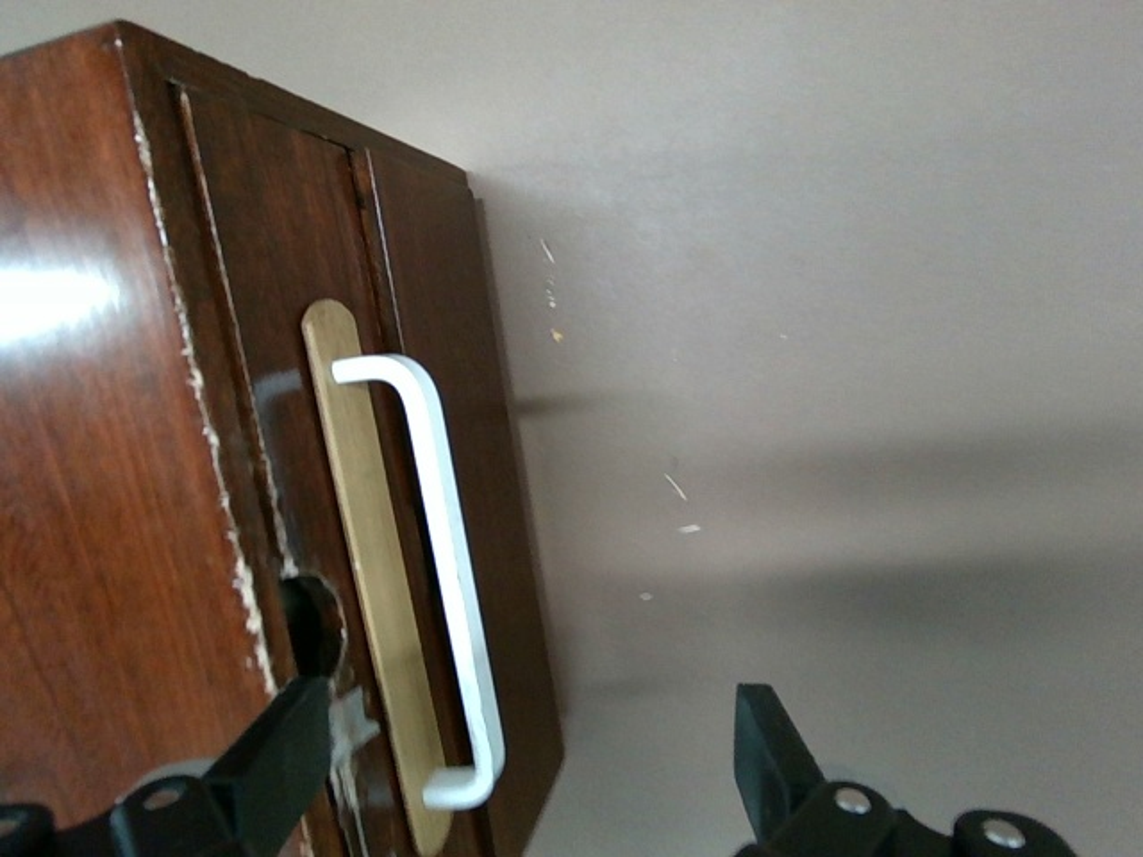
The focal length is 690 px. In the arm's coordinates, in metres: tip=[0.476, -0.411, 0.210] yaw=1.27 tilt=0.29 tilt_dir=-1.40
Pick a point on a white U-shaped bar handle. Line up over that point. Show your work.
White U-shaped bar handle: pixel (454, 786)
Where the gripper would land: (660, 467)
Offset right in the picture ≈ -0.052 m
Offset up in the picture ≈ -0.080 m
Picture right, in the arm's axes = (cos(yaw), sin(yaw)) = (cos(1.27), sin(1.27)) = (0.296, 0.955)
Picture up, in the arm's axes = (-sin(yaw), cos(yaw)) = (-0.955, 0.296)
Move = offset right × picture right + offset up × picture up = -0.052 × (0.296, 0.955) + (-0.080) × (-0.955, 0.296) = (0.061, -0.073) m
Goal = tip + move = (0.476, -0.411) + (0.061, -0.073) = (0.537, -0.484) m
Distance to move = √(0.061² + (-0.073)²) = 0.095 m
Lined up before the move (within 0.02 m)? 0.095 ≥ 0.02, so no
